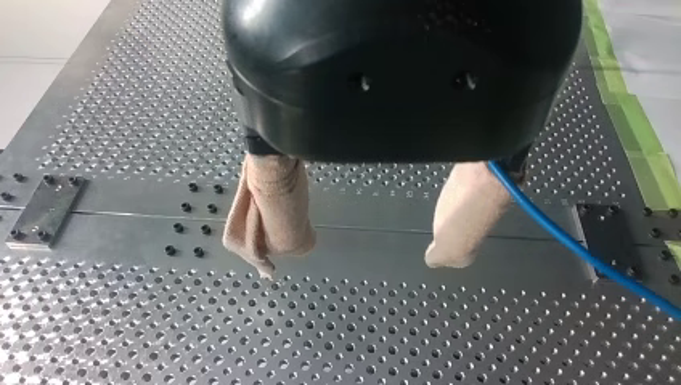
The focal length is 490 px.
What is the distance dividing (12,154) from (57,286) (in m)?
0.224

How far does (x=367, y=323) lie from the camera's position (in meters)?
0.473

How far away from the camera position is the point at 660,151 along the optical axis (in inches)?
24.55

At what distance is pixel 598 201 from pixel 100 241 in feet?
1.849

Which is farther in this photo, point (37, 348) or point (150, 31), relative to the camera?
point (150, 31)

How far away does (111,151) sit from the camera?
2.028 ft

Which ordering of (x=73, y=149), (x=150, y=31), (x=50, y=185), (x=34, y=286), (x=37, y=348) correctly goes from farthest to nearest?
1. (x=150, y=31)
2. (x=73, y=149)
3. (x=50, y=185)
4. (x=34, y=286)
5. (x=37, y=348)

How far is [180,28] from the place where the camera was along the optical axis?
79.5 centimetres

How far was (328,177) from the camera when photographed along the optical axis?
59.3 cm

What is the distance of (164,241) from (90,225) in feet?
0.292

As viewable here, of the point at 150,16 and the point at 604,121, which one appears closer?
the point at 604,121

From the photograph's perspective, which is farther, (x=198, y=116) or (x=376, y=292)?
(x=198, y=116)

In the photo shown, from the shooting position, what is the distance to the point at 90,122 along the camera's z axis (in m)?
0.651

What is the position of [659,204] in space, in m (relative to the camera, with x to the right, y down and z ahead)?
(0.364, -0.004, 0.568)

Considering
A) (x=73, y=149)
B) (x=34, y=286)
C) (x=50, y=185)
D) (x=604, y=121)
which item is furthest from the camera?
(x=604, y=121)

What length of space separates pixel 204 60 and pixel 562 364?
625 millimetres

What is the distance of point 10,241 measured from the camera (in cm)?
52.6

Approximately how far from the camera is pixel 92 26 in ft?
2.615

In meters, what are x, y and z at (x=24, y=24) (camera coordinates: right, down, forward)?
(-0.559, -0.318, 0.847)

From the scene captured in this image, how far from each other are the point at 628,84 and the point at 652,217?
0.831 ft

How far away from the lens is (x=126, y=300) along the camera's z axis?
487mm

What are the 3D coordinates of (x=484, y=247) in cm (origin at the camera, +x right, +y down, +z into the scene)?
(15.0, 4.4, 53.0)

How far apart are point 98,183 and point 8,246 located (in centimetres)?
11.4
